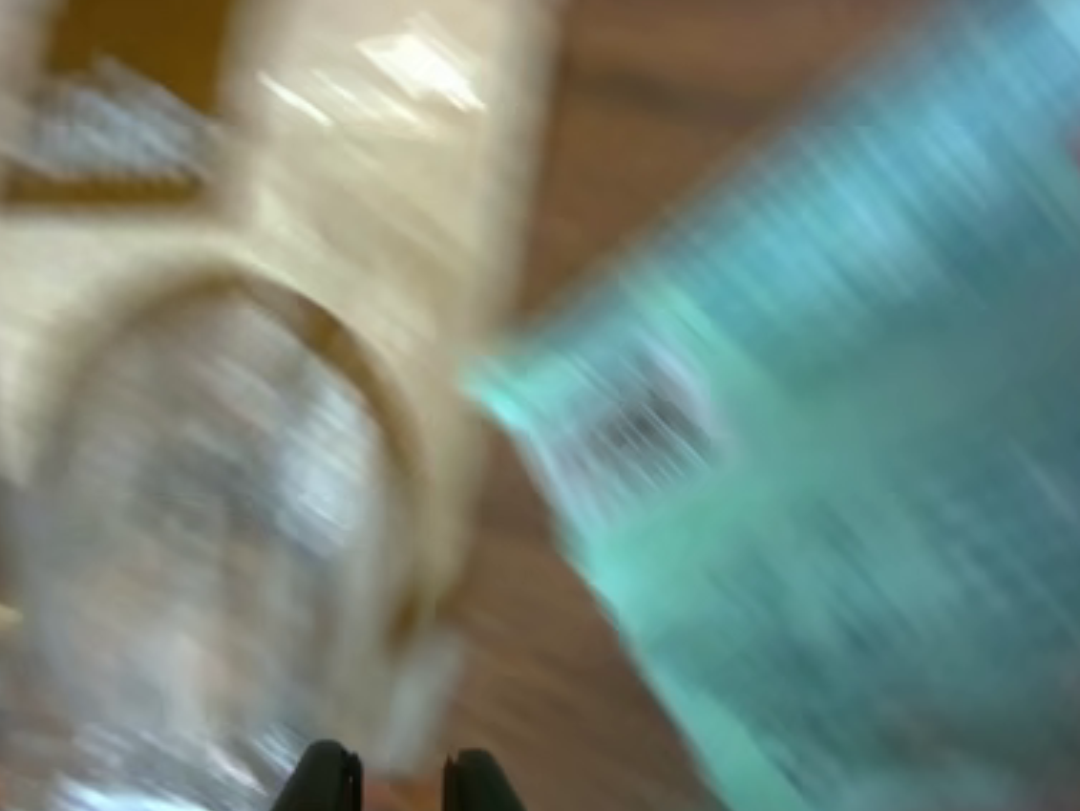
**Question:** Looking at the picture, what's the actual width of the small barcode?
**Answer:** 0.019 m.

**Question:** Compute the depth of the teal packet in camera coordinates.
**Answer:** 0.111 m.

